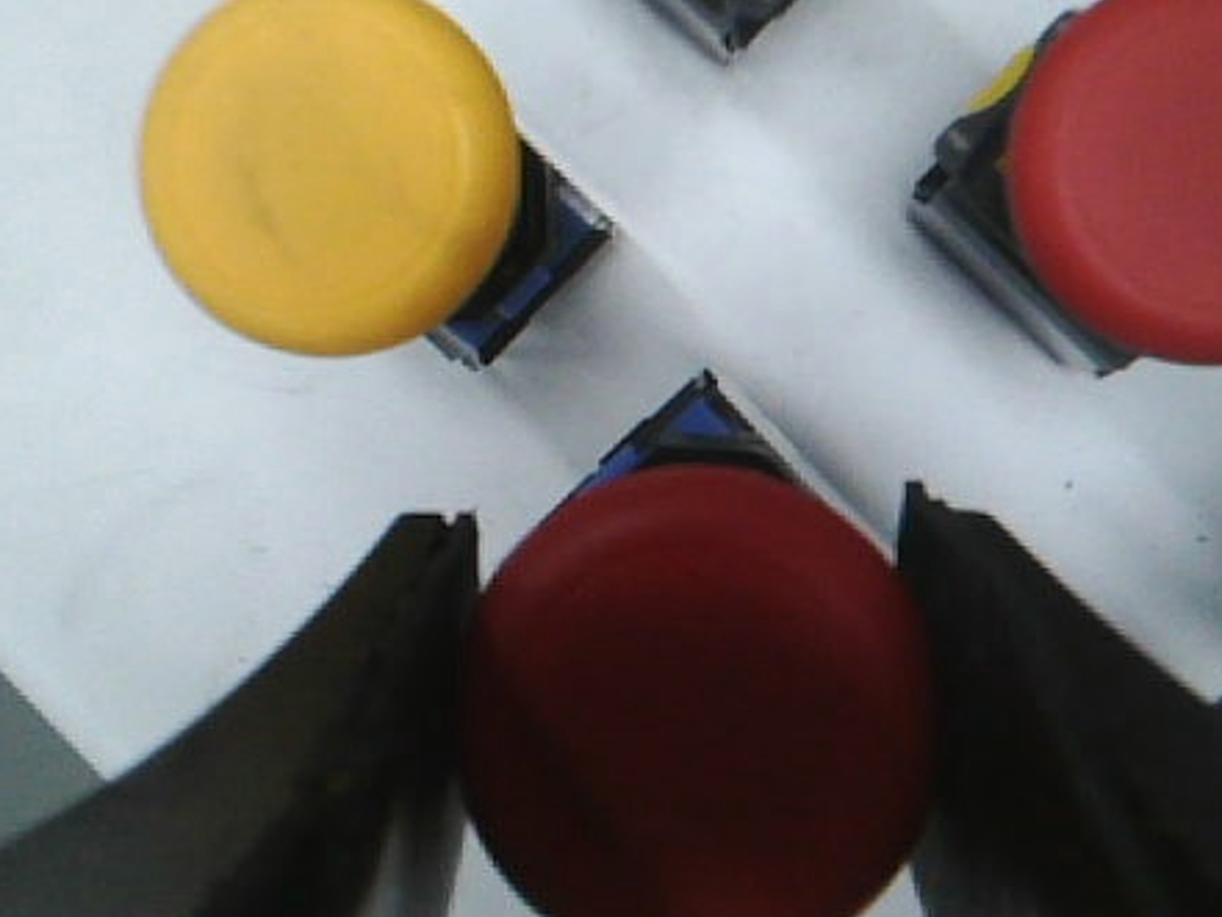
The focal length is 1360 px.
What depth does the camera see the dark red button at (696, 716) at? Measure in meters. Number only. 0.102
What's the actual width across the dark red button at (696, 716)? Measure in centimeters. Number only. 3.7
